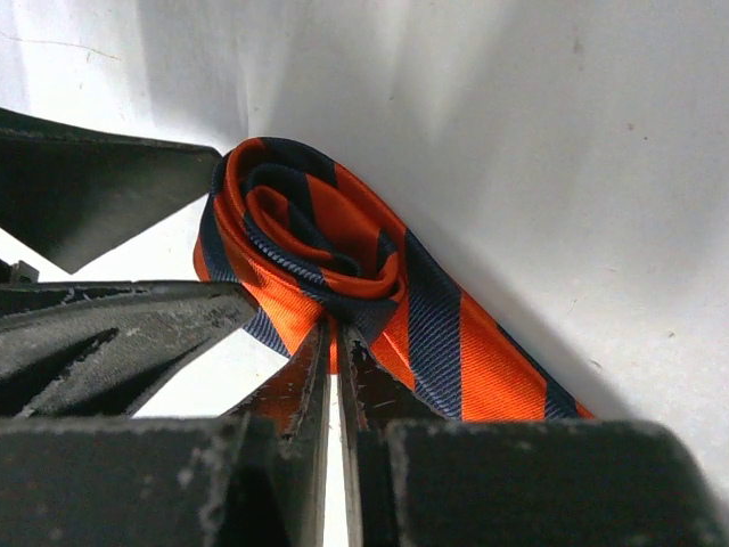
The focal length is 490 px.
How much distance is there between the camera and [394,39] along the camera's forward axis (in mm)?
131

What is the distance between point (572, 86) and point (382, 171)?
0.056 meters

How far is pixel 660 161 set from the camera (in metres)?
0.105

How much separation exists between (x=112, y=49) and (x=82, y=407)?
0.542 feet

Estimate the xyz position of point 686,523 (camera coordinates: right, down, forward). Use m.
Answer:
(0.020, 0.016, 0.032)

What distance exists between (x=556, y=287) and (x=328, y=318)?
0.196 feet

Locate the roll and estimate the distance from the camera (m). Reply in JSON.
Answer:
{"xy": [303, 245], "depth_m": 0.134}

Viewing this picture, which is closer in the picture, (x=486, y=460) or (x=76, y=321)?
(x=486, y=460)

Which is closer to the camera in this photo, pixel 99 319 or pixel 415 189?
pixel 99 319

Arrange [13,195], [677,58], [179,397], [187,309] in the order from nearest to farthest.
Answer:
[677,58], [187,309], [13,195], [179,397]

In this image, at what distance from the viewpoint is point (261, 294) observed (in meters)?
0.135

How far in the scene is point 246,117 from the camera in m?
0.175

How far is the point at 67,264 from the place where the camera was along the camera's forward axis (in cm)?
18.4

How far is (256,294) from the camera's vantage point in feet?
0.444

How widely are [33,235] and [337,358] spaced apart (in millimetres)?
128

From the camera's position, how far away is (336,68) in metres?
0.145

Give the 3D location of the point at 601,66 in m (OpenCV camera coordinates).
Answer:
(0.050, -0.043, 0.105)

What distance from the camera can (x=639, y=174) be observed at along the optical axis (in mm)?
108
